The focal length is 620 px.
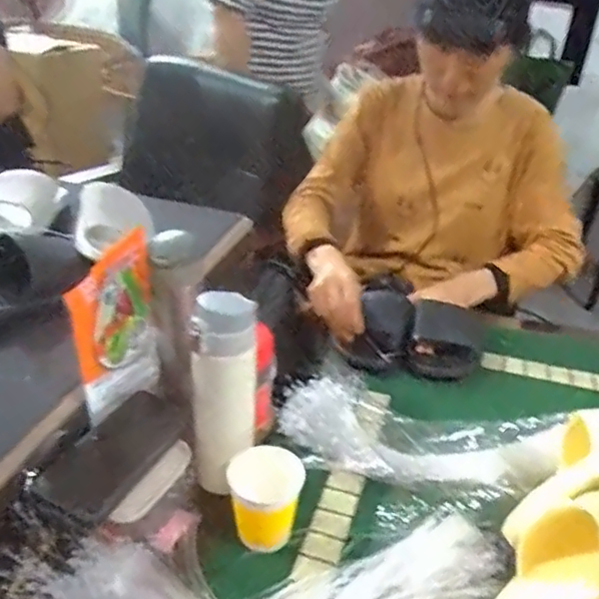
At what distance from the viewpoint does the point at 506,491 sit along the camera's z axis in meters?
0.664

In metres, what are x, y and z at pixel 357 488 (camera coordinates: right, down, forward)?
(0.064, 0.211, 0.689)

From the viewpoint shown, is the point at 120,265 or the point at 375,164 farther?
the point at 375,164

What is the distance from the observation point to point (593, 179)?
2.490m

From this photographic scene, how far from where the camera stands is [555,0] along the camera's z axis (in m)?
2.271

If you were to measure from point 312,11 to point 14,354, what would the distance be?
54.97 inches

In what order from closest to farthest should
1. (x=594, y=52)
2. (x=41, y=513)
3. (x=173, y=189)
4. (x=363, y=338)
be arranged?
(x=41, y=513) < (x=363, y=338) < (x=173, y=189) < (x=594, y=52)

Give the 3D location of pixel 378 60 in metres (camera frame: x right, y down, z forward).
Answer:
(0.305, -0.925, 2.391)

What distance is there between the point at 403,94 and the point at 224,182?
0.598 meters

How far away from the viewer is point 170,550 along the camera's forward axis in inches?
24.01

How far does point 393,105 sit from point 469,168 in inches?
7.48

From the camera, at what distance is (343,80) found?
2541mm

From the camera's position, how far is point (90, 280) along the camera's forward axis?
0.611 m

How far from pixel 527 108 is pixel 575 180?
1.629m

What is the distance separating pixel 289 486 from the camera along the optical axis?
58.8 cm

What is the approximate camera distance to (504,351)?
35.94 inches

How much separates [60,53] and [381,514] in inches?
93.15

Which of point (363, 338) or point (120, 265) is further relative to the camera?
point (363, 338)

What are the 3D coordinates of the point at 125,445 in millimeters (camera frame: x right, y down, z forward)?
(-175, 147, 621)

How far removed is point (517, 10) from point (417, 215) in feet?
5.618

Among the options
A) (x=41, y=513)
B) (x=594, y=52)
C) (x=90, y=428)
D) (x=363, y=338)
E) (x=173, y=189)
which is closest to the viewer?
(x=41, y=513)

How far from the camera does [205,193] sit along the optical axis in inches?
62.19
